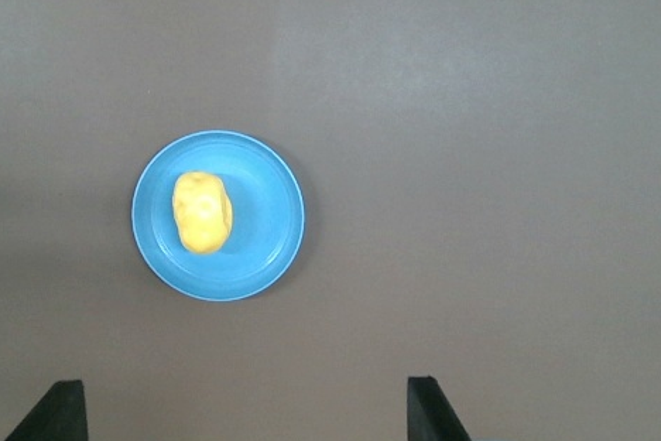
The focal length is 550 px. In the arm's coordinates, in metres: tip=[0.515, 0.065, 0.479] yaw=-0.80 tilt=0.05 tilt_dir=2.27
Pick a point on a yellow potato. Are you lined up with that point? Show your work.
Yellow potato: pixel (202, 208)
Spot straight below the gripper: (290, 194)
Gap right in the picture ~ -0.093 m
Gap up in the picture ~ -0.009 m
Picture right, in the arm's axes = (cos(yaw), sin(yaw)) = (cos(-0.80), sin(-0.80)) = (0.697, -0.717)
Picture up, in the arm's axes = (-sin(yaw), cos(yaw)) = (0.717, 0.697)
Move = gap right * picture right + gap up * picture up = -0.093 * (0.697, -0.717) + (-0.009) * (0.717, 0.697) = (-0.071, 0.060) m
New position = tip + move = (0.515, 0.065) + (-0.071, 0.060) = (0.444, 0.125) m
Length of the move = sqrt((-0.071)**2 + 0.060**2) = 0.093 m
Lined up (within 0.02 m)? 0.093 >= 0.02, so no
